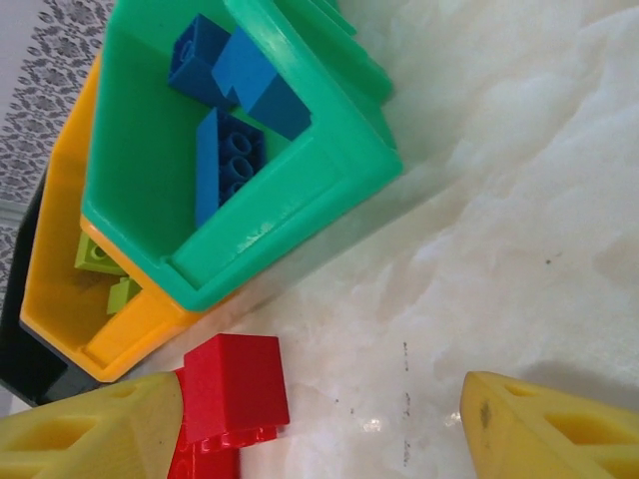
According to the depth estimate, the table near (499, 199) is 120 mm from the camera.
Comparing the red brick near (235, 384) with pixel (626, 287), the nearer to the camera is pixel (626, 287).
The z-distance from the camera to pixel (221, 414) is 149 mm.
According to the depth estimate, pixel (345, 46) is 134 mm from the camera.
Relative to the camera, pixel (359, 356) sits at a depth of 147 mm.
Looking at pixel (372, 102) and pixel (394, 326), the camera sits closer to pixel (394, 326).
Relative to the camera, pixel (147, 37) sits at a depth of 233 mm.
